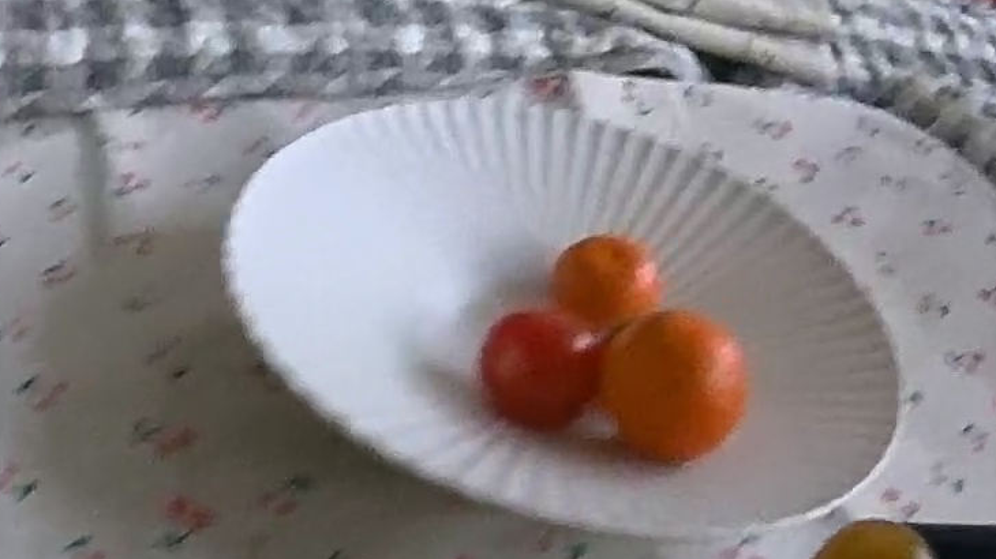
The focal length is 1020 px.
If the left and right halves of the photo were swapped, would the orange fruit at column 670, row 375 end up in the right half? Answer in JSON. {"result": "no"}
Which way should the orange fruit at column 670, row 375 slide to get closer to the centre of the photo, right or left? Answer in JSON. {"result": "left"}
